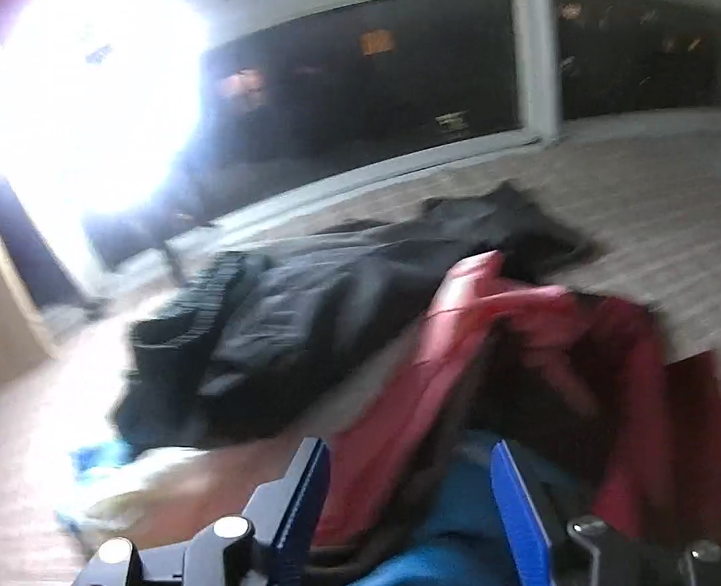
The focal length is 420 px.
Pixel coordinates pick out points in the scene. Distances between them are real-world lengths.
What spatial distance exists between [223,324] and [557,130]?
704 mm

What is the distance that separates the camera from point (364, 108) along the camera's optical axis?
64.9 cm

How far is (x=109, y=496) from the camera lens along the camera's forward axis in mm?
143

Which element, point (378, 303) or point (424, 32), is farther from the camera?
point (424, 32)

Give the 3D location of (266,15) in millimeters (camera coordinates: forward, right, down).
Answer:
(503, -150, -414)

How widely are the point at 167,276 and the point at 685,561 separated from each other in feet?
2.284

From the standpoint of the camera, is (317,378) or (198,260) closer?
(317,378)

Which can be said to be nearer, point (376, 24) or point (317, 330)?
point (317, 330)

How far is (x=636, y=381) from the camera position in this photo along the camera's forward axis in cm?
19.1

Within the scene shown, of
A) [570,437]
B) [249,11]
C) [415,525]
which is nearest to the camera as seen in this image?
[415,525]

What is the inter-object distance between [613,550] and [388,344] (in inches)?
5.91

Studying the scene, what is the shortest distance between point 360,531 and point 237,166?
64.5 cm

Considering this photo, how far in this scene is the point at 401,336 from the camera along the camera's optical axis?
20.3cm

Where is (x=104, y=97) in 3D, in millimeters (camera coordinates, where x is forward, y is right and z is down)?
(473, -382, -296)

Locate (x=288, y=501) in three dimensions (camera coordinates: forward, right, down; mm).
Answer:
(84, -17, 46)

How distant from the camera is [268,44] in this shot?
54.4cm

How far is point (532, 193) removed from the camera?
21.88 inches

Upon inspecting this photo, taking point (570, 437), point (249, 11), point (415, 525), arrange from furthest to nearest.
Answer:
point (249, 11) → point (570, 437) → point (415, 525)

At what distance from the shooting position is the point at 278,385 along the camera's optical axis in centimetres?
18.8

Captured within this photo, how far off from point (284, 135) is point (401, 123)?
0.200 m

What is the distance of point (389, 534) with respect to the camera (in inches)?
5.37

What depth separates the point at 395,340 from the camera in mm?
201

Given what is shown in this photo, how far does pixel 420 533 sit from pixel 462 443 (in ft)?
0.153
